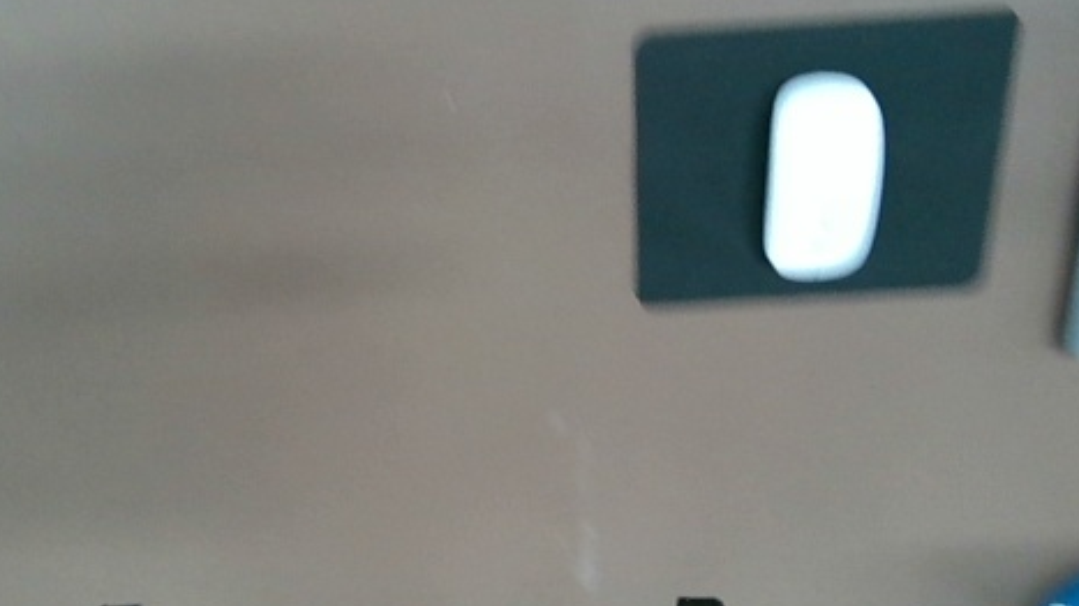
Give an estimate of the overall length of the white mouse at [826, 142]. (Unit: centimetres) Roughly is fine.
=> Roughly 12 centimetres at its longest.
